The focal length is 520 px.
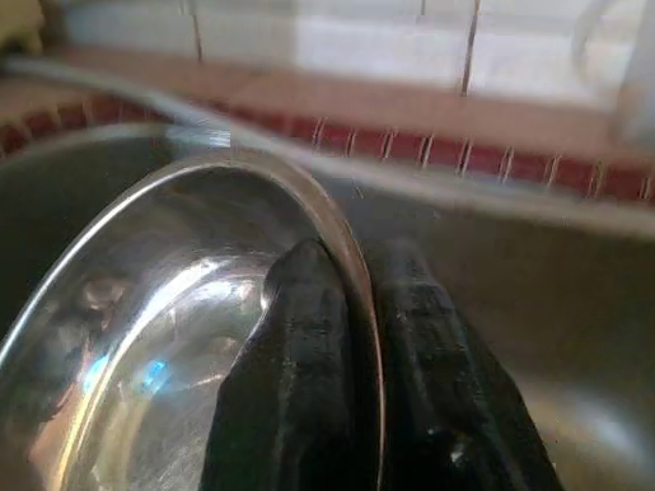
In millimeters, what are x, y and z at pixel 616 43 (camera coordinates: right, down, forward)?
(139, -97, 250)

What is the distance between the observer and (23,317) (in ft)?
0.559

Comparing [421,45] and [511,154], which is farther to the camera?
[421,45]

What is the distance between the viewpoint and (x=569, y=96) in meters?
0.273

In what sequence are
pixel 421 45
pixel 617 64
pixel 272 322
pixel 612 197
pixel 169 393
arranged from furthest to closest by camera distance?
pixel 421 45 > pixel 617 64 > pixel 612 197 > pixel 169 393 > pixel 272 322

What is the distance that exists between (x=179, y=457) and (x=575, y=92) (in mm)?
254

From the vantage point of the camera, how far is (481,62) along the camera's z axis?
284 mm

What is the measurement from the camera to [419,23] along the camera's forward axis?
0.286 m

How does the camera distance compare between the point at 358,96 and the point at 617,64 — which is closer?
the point at 617,64

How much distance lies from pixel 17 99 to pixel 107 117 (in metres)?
0.060

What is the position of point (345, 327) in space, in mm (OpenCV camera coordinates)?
(2, 11, 69)

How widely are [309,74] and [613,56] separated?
168 mm

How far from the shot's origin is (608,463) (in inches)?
10.37

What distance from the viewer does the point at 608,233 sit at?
0.682 feet

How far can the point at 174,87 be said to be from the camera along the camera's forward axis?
0.319 meters

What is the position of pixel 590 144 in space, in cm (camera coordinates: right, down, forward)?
(12.2, -4.7, 24.1)

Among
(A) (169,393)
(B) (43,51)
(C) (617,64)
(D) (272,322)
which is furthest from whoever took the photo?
(B) (43,51)

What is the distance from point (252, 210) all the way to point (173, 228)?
3.7 centimetres

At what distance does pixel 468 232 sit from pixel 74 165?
0.730 ft

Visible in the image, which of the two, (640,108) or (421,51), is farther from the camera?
(421,51)

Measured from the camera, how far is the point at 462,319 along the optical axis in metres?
0.072

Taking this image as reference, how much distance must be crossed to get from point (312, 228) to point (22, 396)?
134 mm

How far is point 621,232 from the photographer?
20.5cm
